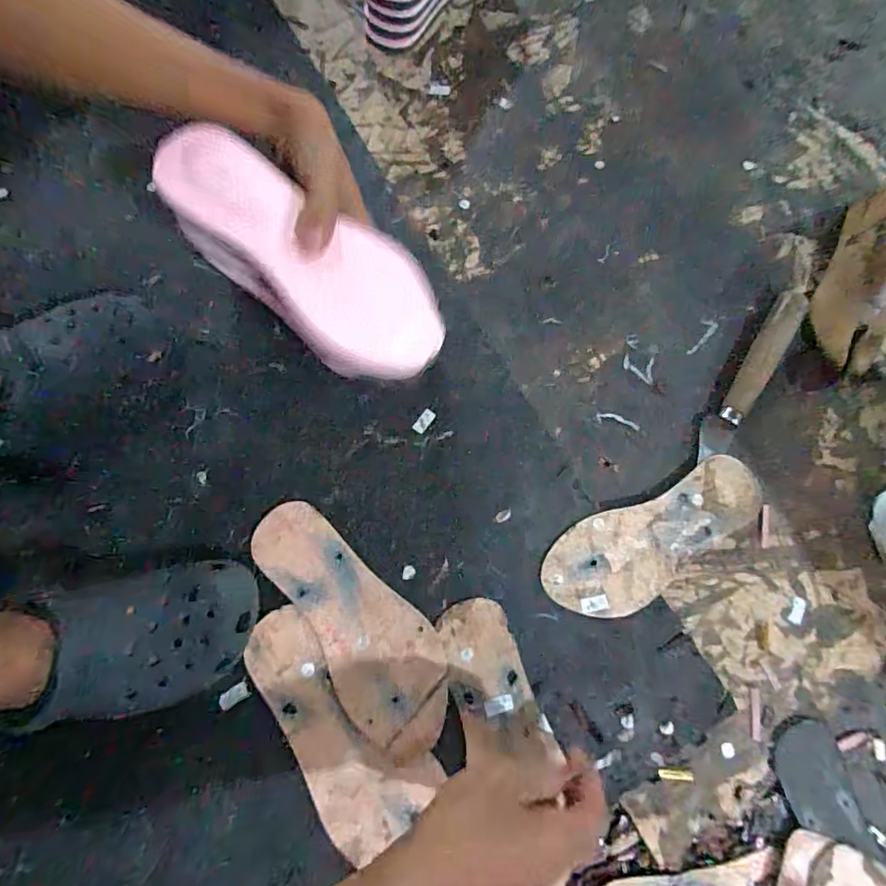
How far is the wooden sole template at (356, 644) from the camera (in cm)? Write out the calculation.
Edges: (282, 503), (430, 752)
True span ≈ 25.7 cm
Apparent span = √((430 − 282)² + (752 − 503)²) = 290 px
Focal length ≈ 500 px
Depth = focal length × true span / apparent span = 500 × 25.7 / 290 = 44.3 cm
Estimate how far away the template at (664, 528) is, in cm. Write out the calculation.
Edges: (545, 594), (760, 487)
True span ≈ 22.9 cm
Apparent span = √((760 − 545)² + (594 − 487)²) = 240 px
Depth = focal length × true span / apparent span = 500 × 22.9 / 240 = 47.7 cm
